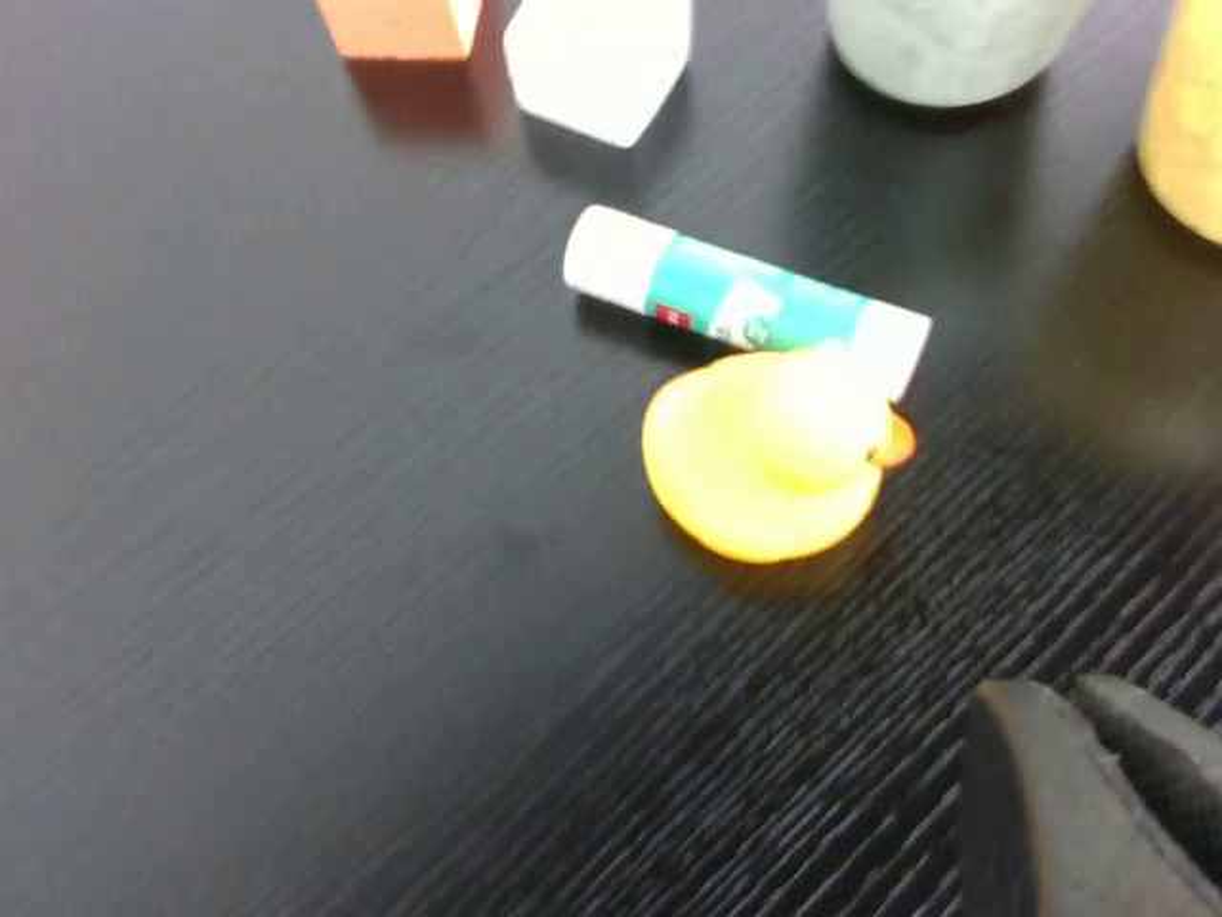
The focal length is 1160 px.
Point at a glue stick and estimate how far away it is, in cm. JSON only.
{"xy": [745, 308], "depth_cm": 24.2}
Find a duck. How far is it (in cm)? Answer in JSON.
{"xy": [768, 457], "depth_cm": 21.3}
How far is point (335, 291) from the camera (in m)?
0.279
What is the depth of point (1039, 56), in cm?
26.8
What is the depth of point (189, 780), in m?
0.227
